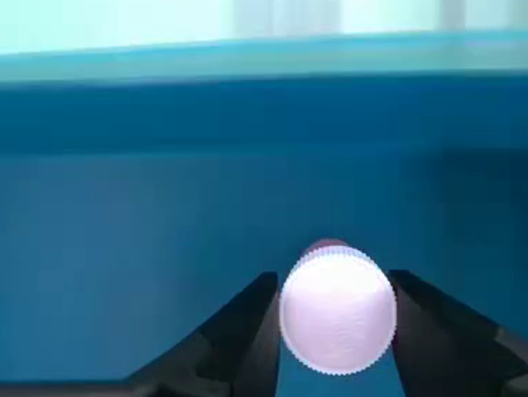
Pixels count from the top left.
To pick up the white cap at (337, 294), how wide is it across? About 1 in
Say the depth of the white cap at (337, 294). About 4 in
